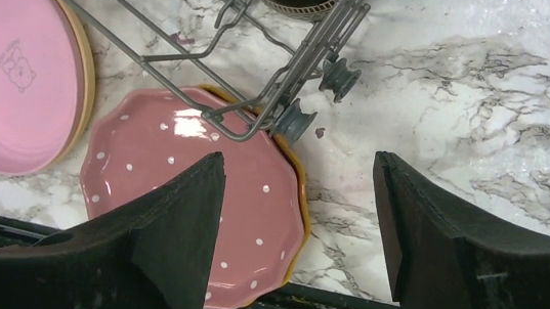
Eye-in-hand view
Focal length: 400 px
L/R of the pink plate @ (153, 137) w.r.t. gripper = left
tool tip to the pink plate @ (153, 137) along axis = 11.7 cm
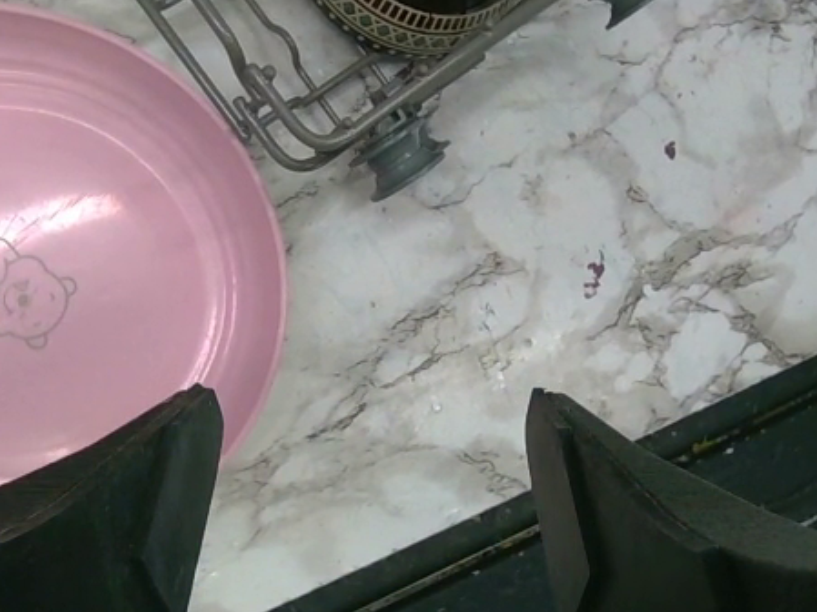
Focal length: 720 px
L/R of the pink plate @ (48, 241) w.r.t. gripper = left
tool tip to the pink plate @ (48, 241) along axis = 11.6 cm
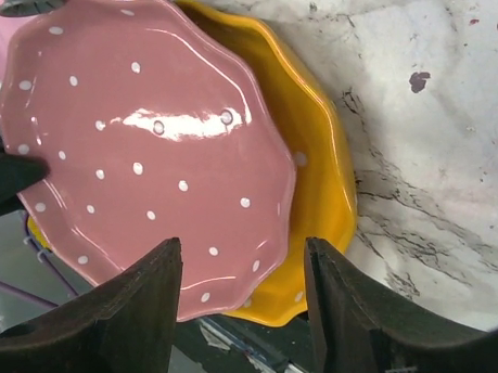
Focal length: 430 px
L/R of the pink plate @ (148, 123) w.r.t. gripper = left
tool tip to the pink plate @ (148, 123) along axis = 11.1 cm
